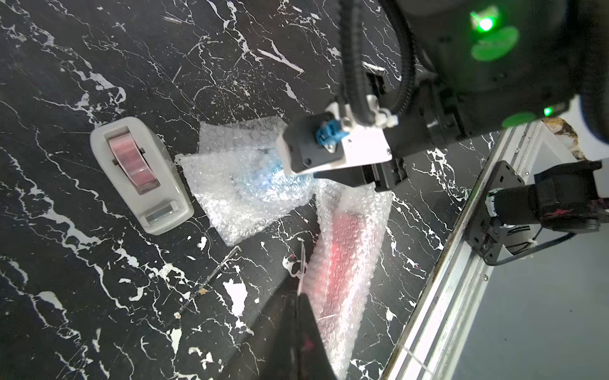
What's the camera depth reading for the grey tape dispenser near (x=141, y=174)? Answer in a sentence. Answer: The estimated depth of the grey tape dispenser near (x=141, y=174) from the camera is 215 mm.
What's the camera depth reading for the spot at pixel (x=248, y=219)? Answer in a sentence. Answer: The estimated depth of the spot at pixel (x=248, y=219) from the camera is 282 mm.
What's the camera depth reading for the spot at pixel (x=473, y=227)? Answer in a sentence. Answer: The estimated depth of the spot at pixel (x=473, y=227) from the camera is 377 mm.
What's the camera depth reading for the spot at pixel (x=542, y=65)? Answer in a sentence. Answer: The estimated depth of the spot at pixel (x=542, y=65) from the camera is 96 mm.
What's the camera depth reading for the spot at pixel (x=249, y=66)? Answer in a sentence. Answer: The estimated depth of the spot at pixel (x=249, y=66) from the camera is 332 mm.
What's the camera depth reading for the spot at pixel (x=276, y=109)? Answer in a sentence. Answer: The estimated depth of the spot at pixel (x=276, y=109) from the camera is 329 mm.
